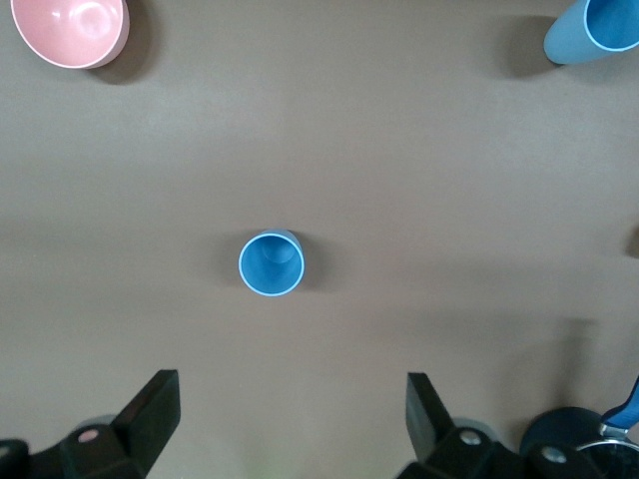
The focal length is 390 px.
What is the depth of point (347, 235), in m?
0.564
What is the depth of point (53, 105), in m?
0.537
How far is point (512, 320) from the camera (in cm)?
58.4
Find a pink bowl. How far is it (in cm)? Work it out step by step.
Location: (74, 34)
Endpoints: (21, 34), (127, 34)
Size in the image = 127 − 21 = 106 px
Real size ≈ 13.0 cm
Distance from the camera = focal length × real size / size in the image = 390 × 13.0 / 106 = 47.8 cm
